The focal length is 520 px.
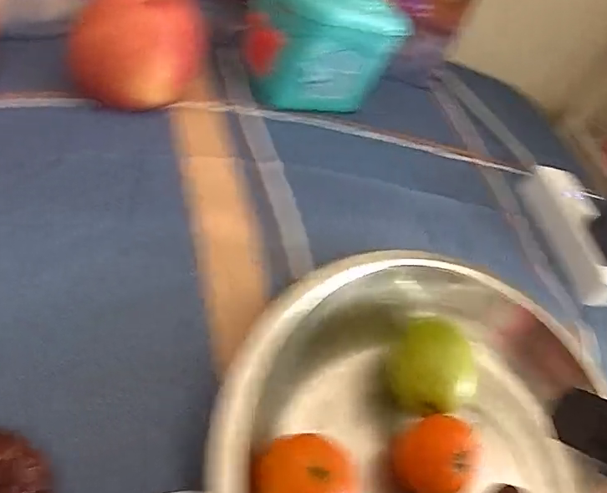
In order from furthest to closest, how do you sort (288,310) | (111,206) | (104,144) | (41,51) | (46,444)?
(41,51), (104,144), (111,206), (288,310), (46,444)

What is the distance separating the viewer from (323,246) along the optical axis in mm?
254

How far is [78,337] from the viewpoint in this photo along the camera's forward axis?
183 millimetres

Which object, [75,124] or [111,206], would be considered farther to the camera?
[75,124]

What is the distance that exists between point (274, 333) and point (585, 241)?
27.7cm

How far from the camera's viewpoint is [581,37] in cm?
50.1

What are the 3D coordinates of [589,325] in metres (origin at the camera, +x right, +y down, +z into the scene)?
(0.207, 0.045, 0.328)

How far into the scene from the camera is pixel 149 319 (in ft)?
0.65

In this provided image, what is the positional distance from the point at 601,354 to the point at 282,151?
0.25 meters

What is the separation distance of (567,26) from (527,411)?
1.491 ft

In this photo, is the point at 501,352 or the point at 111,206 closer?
the point at 111,206

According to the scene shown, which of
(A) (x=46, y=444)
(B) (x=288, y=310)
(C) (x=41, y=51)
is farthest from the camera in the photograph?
(C) (x=41, y=51)

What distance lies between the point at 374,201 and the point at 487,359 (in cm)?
10.8

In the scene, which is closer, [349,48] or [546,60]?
[349,48]

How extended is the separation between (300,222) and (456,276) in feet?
0.27

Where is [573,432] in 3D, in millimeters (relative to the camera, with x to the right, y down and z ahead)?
(87, 53, 139)

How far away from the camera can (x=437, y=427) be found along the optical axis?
192mm

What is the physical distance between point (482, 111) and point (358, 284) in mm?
323

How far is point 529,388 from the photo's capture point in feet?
0.84

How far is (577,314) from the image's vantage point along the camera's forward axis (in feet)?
1.08

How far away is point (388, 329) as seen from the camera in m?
0.24

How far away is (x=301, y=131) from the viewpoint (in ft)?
1.04

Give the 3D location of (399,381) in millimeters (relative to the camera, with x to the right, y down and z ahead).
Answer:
(42, 57, 212)
